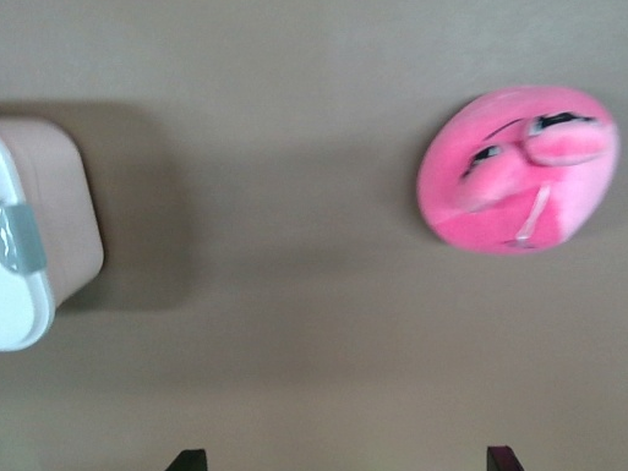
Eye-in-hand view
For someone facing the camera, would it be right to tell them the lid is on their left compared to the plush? no
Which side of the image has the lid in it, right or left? left
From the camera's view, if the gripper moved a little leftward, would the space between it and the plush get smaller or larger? larger
